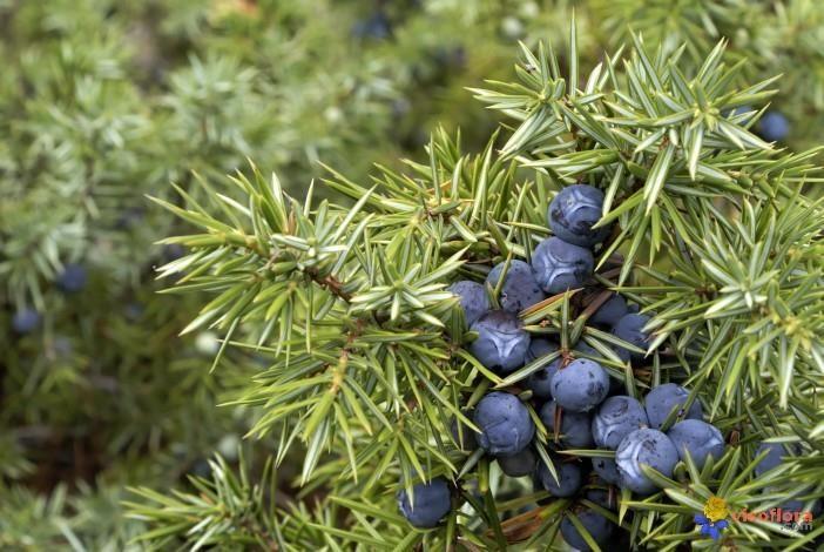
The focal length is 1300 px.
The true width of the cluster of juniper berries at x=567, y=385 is 4cm.
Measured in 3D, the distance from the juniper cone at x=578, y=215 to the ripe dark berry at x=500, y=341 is 2cm.
